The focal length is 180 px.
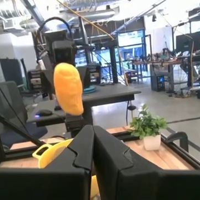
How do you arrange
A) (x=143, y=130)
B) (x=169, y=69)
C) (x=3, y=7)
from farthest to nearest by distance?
(x=169, y=69) > (x=3, y=7) > (x=143, y=130)

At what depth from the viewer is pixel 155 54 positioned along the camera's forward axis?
5403 mm

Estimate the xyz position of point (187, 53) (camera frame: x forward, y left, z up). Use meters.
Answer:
(4.164, -1.880, 1.020)

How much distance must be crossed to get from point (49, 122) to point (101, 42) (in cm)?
75.2

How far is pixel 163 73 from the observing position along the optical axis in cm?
504.3

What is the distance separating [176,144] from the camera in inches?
29.52

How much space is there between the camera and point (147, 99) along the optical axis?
15.302ft

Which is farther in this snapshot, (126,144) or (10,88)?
(10,88)

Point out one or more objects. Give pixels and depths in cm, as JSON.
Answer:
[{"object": "fruit", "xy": [69, 88], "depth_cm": 33.4}]

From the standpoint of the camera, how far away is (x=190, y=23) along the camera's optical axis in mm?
5323

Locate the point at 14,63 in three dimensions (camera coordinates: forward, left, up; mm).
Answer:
(5215, 2596, 1110)

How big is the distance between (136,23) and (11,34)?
376.3 centimetres

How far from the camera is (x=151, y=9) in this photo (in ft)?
17.20

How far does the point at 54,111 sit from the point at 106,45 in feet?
2.18

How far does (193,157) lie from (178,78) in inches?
184.25

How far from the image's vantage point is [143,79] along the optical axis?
5892mm

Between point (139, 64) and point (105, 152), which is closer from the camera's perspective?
point (105, 152)

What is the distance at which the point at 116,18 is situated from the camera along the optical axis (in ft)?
17.32
